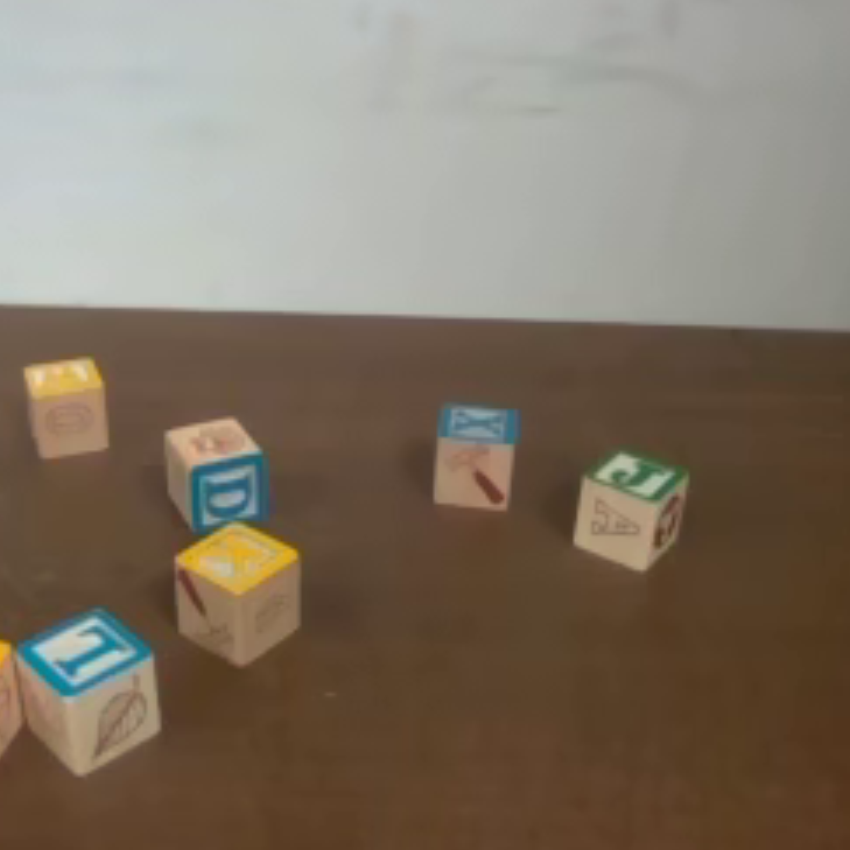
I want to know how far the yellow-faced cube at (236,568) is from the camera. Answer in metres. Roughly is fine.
0.37 metres.
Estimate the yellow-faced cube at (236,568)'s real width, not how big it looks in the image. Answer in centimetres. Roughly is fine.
4 centimetres.
